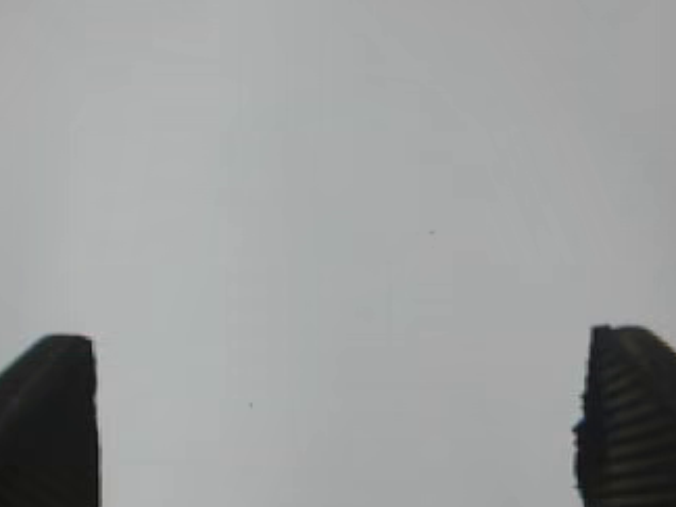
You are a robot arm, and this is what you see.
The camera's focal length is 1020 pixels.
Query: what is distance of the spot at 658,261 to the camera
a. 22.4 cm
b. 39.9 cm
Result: b. 39.9 cm
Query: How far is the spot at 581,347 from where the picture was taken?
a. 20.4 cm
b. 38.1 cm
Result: b. 38.1 cm
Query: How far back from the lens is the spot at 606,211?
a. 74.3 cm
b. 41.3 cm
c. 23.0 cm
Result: b. 41.3 cm
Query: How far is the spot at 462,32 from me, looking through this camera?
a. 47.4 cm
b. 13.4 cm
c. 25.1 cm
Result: a. 47.4 cm
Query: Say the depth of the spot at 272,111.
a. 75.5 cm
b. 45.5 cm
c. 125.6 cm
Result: b. 45.5 cm
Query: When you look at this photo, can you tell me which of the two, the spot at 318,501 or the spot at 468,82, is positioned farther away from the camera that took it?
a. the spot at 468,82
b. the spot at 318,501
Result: a. the spot at 468,82
